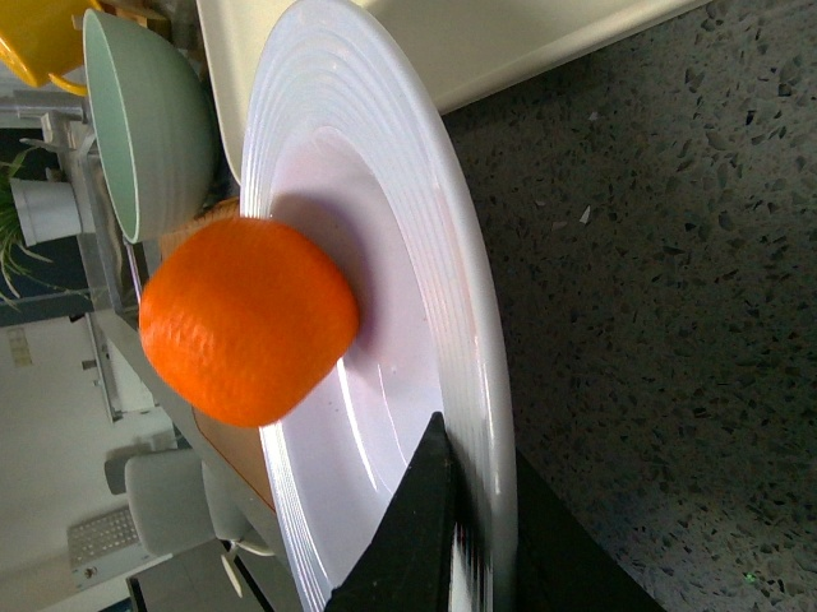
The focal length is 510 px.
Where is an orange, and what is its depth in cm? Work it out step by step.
Location: (248, 311)
Edges: (174, 389), (317, 246)
Apparent span = sqrt((317 - 174)^2 + (389 - 246)^2) = 202 px
Actual span ≈ 6.4 cm
Distance = focal length * actual span / apparent span = 510 * 6.4 / 202 = 16.2 cm
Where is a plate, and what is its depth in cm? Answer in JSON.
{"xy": [415, 247], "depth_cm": 10.0}
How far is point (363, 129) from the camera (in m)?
0.12
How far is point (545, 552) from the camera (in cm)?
6.5
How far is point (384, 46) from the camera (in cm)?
8.1
